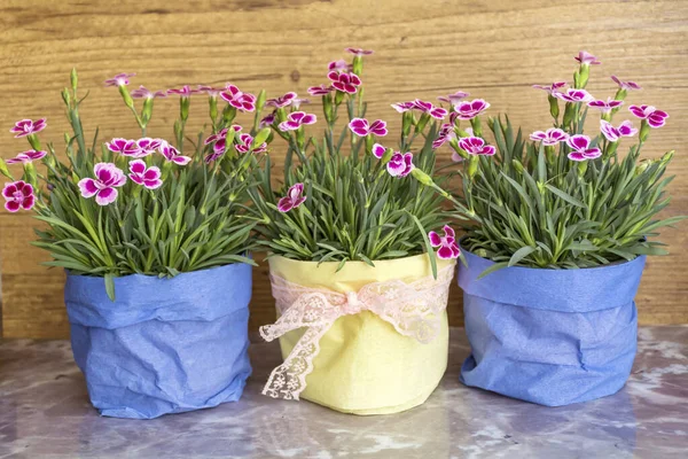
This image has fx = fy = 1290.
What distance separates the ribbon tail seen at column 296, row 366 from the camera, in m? 0.841 m
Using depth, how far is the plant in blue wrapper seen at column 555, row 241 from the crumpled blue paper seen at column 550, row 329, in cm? 5.9 cm
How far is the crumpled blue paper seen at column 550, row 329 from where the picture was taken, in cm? 82.8 cm
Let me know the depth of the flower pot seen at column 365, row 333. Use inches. 32.5 in
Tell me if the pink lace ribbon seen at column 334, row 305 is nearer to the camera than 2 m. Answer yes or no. Yes
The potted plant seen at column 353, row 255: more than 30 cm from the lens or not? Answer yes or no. Yes
